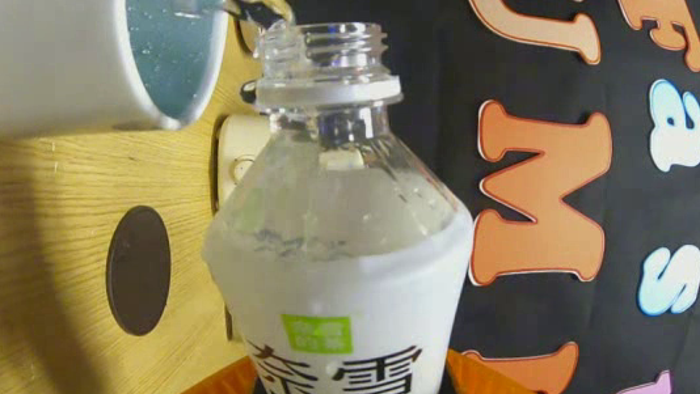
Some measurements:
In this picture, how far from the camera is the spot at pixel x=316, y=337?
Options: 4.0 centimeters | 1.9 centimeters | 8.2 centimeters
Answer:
8.2 centimeters
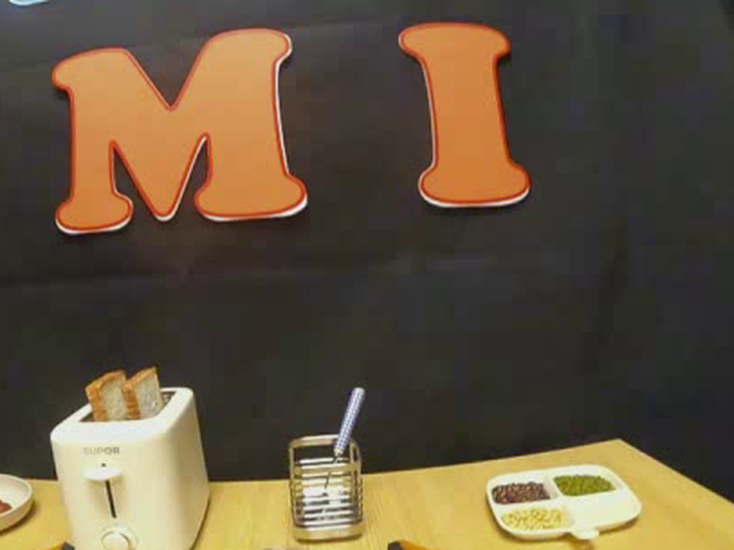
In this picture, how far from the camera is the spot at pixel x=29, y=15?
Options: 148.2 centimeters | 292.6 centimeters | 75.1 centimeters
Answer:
75.1 centimeters
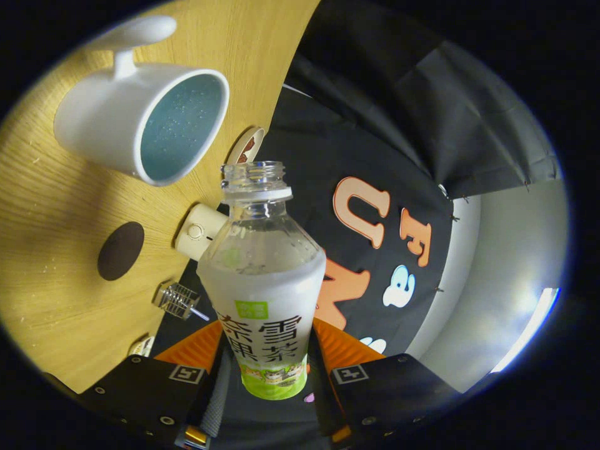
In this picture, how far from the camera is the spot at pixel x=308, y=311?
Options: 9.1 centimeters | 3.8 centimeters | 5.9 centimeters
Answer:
9.1 centimeters
